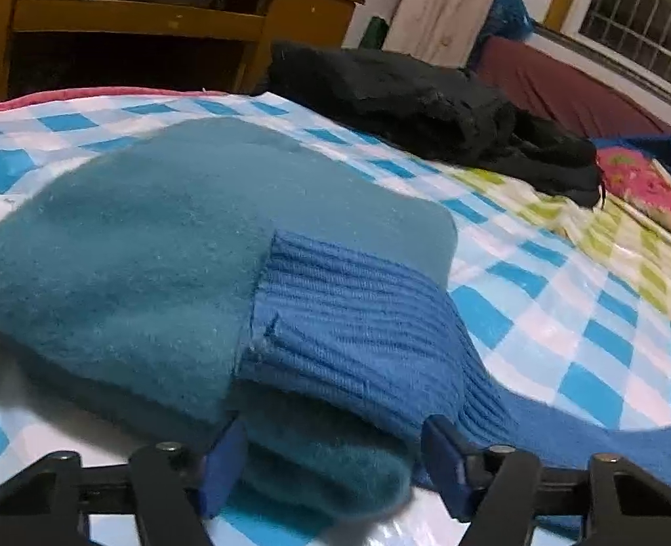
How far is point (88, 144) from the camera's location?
385mm

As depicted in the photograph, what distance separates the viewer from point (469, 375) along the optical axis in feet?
0.758

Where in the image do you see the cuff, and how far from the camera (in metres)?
(364, 340), 0.183 metres

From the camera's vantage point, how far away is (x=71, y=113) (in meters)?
0.439

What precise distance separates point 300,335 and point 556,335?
291 mm

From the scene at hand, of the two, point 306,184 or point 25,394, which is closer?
point 25,394

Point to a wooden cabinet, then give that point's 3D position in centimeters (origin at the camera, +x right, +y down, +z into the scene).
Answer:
(69, 18), at (-48.1, -47.5, 71.0)

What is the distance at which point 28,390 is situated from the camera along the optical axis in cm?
17.5

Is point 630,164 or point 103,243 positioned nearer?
point 103,243

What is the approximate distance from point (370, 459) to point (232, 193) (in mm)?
139

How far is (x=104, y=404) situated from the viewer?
0.173 m

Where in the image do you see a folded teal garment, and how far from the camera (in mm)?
[147, 261], 187 mm

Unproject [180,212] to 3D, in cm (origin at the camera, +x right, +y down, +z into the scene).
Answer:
(-6.9, -2.7, 21.0)

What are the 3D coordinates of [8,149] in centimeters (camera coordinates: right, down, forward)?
(-27.0, -10.8, 33.1)

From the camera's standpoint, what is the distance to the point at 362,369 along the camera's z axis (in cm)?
16.1

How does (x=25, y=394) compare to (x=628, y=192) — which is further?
(x=628, y=192)

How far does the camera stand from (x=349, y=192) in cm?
29.8

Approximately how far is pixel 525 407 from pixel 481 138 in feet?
1.877

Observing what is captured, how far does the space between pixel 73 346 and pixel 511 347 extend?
282 mm

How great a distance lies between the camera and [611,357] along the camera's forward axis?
372 millimetres
